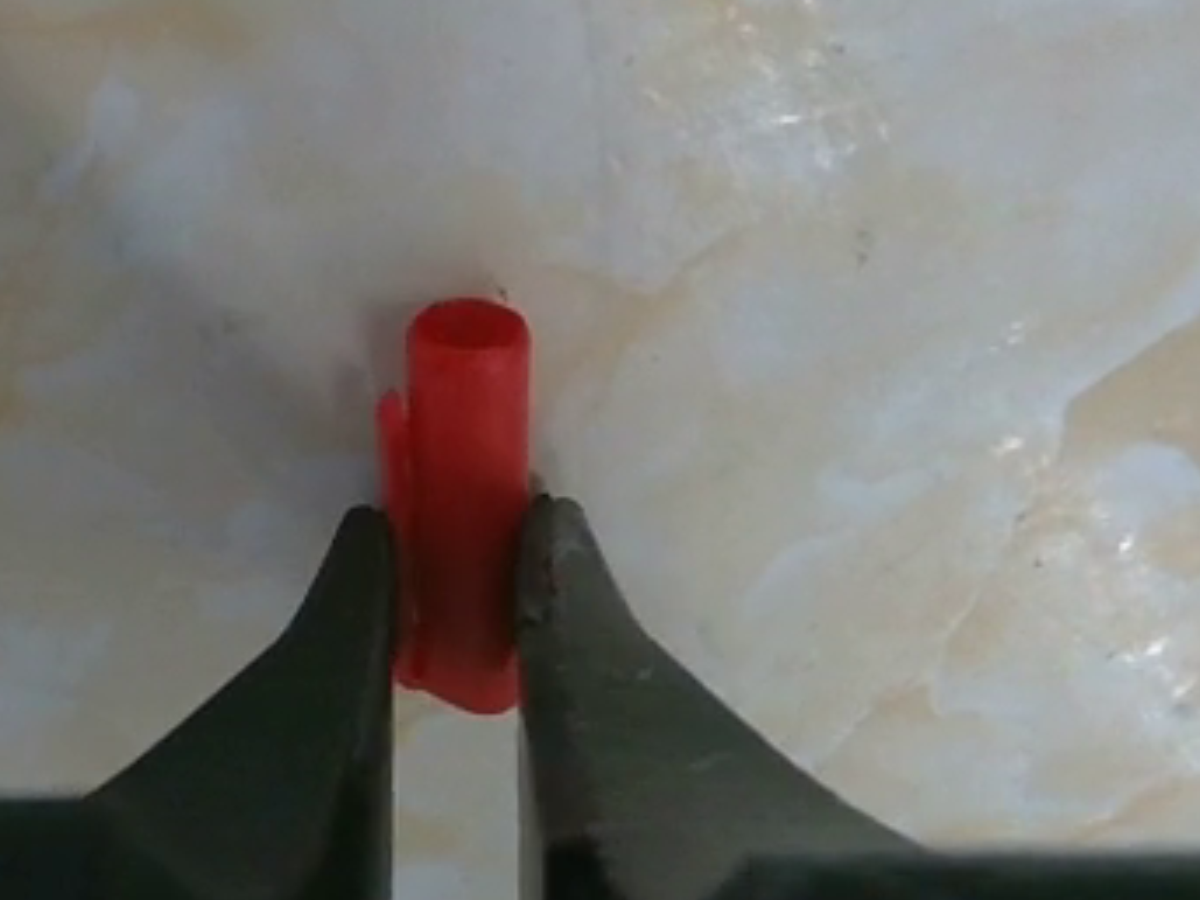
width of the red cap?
About 1.3 centimetres across.

